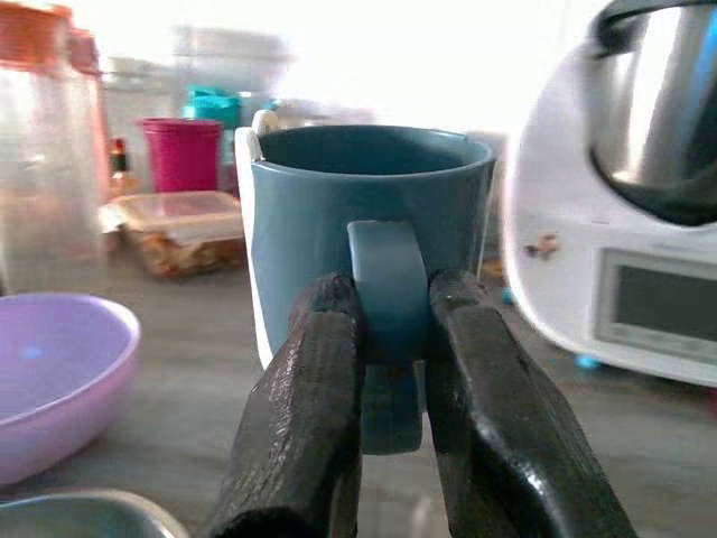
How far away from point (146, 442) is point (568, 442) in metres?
0.27

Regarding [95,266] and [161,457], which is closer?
[161,457]

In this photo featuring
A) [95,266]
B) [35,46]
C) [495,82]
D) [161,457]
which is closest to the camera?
[161,457]

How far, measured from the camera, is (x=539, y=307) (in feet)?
1.22

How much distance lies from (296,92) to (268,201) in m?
0.61

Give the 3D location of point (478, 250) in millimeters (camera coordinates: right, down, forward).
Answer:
(39, -4, 145)

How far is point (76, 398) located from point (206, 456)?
8.2cm

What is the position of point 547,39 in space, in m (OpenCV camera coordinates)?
(0.246, -0.288, 0.580)

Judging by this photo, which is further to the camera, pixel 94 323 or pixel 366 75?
pixel 366 75

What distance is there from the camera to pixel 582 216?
40.1 cm

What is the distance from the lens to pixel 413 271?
94 millimetres

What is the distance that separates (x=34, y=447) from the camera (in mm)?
211

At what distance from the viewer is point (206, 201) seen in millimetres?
544

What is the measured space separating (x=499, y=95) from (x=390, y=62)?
160 millimetres

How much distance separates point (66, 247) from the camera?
38.2 cm

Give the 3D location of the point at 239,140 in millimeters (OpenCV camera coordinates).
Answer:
(-34, -35, 129)

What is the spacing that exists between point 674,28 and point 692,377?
0.28m

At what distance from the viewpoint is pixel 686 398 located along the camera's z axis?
34.5cm

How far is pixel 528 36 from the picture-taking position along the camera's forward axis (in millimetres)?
590

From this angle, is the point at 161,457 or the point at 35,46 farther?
the point at 35,46

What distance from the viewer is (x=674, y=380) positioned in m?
0.37

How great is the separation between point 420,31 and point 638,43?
12.25 inches

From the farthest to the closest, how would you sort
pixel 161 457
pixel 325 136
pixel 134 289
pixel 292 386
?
pixel 134 289, pixel 161 457, pixel 325 136, pixel 292 386
